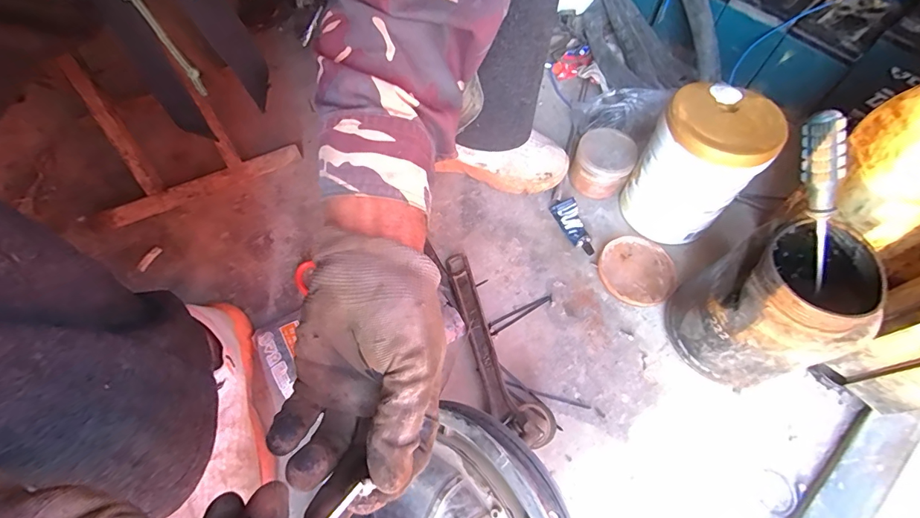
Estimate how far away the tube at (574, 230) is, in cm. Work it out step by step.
Edges: (565, 198), (589, 255)
Real size ~ 8.8 cm
Size in pixels = sqrt((589 - 565)**2 + (255 - 198)**2) = 62 px
Focal length ~ 420 px
Distance from the camera = focal length * real size / size in pixels = 420 * 8.8 / 62 = 59.6 cm
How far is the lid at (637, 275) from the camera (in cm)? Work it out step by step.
Edges: (597, 272), (677, 272)
Real size ~ 10.7 cm
Size in pixels = 677 - 597 = 80 px
Distance from the camera = focal length * real size / size in pixels = 420 * 10.7 / 80 = 56.2 cm
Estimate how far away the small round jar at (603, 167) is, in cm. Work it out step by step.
Edges: (616, 129), (590, 198)
Real size ~ 10.8 cm
Size in pixels = sqrt((616 - 590)**2 + (198 - 129)**2) = 74 px
Distance from the camera = focal length * real size / size in pixels = 420 * 10.8 / 74 = 61.3 cm
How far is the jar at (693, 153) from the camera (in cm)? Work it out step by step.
Edges: (758, 92), (628, 224)
Real size ~ 23.8 cm
Size in pixels = sqrt((758 - 628)**2 + (224 - 92)**2) = 185 px
Distance from the camera = focal length * real size / size in pixels = 420 * 23.8 / 185 = 54.0 cm
